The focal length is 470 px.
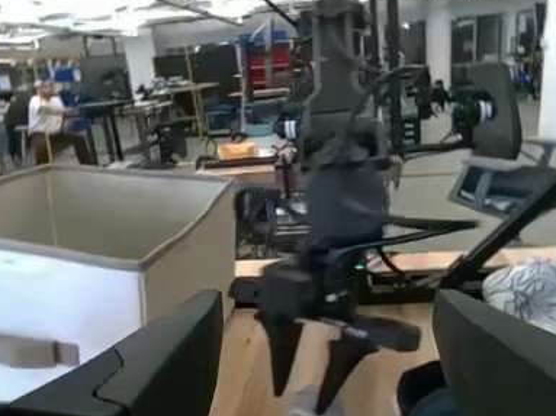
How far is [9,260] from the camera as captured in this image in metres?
0.40

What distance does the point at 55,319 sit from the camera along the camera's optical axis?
0.41 m

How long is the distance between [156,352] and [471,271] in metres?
0.65

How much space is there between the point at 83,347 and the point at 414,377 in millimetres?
308

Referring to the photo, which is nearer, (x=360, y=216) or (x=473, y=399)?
(x=473, y=399)

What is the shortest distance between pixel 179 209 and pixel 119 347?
0.58 meters

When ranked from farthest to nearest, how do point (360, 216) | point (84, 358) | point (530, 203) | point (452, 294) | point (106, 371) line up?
point (530, 203), point (84, 358), point (360, 216), point (452, 294), point (106, 371)

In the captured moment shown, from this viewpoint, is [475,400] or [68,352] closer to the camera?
[475,400]

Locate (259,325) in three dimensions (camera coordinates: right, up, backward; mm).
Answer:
(-26, -165, -652)

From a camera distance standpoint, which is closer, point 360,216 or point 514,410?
point 514,410

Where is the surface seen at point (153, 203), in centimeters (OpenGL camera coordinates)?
(-17.0, 0.5, -64.9)

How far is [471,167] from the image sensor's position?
2363 mm

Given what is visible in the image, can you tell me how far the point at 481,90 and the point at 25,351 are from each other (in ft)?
5.52

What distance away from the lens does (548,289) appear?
1.746 feet

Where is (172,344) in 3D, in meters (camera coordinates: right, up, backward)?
(-0.017, -0.022, -0.074)

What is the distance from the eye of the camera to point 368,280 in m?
0.70

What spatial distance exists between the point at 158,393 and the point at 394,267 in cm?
69.2

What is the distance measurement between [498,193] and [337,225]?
7.098ft

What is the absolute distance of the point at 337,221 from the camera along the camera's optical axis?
361 millimetres

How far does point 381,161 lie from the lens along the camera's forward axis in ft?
1.26

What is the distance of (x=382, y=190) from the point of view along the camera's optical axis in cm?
37.4

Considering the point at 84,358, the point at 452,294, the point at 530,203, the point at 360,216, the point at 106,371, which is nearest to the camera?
the point at 106,371

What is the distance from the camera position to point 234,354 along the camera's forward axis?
1.939ft
